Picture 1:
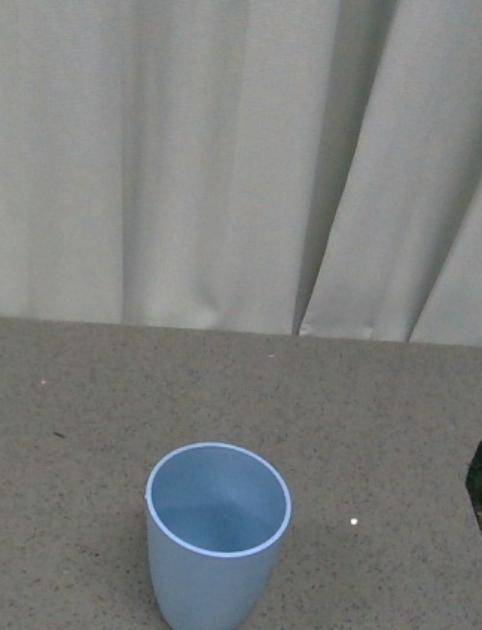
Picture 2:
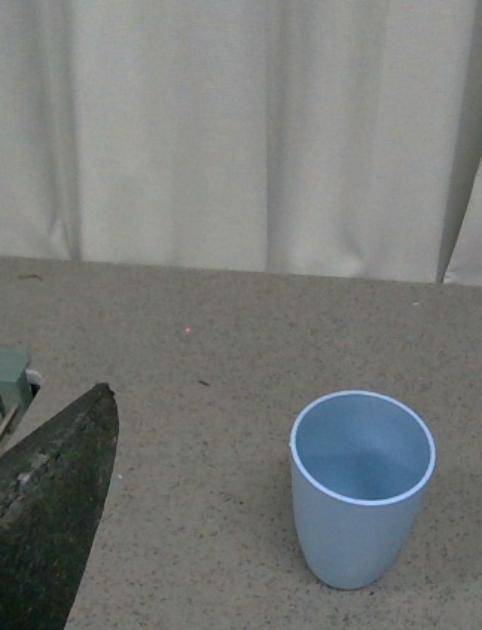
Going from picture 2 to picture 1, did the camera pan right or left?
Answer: right
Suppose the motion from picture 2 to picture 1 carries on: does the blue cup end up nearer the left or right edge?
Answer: left
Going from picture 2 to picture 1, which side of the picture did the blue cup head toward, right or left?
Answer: left
